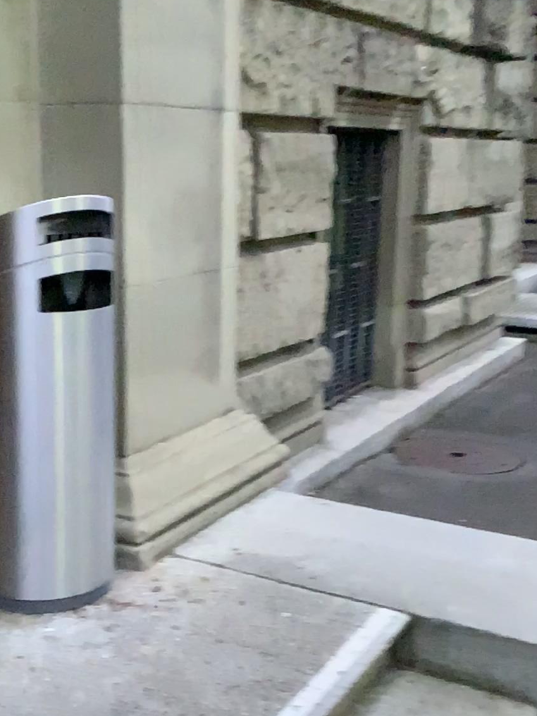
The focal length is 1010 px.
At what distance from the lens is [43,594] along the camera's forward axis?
2528 mm

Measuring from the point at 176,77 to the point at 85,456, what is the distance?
1162 millimetres

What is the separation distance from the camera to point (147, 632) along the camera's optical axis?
2475 mm

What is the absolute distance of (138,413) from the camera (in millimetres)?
2908

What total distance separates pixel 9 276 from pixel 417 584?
4.50ft

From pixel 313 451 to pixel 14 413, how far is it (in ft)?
9.00

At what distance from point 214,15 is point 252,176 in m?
1.03

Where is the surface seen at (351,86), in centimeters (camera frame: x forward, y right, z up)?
(480, 39, 128)

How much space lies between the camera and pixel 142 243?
2862 mm

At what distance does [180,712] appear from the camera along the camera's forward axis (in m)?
2.12

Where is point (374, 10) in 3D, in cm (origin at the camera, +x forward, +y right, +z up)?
(499, 52, 170)

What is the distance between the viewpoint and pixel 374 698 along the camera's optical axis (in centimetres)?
248

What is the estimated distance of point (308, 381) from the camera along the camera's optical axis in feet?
16.0

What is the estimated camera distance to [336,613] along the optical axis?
2630 mm

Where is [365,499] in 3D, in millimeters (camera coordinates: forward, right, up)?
(4627, 440, -644)

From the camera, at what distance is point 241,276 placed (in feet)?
13.5
